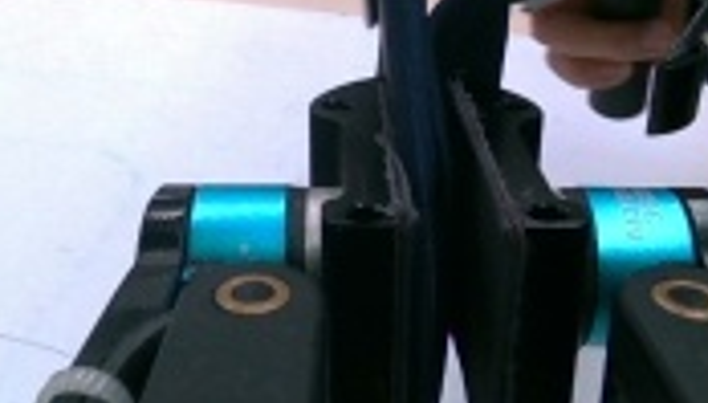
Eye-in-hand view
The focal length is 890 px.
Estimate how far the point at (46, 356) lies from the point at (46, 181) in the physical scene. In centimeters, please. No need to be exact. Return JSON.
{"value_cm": 12}
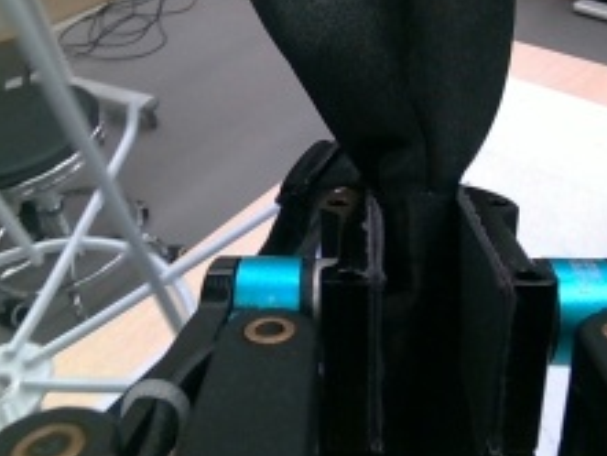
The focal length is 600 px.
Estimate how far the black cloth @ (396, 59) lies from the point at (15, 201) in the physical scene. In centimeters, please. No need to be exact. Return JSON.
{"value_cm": 104}
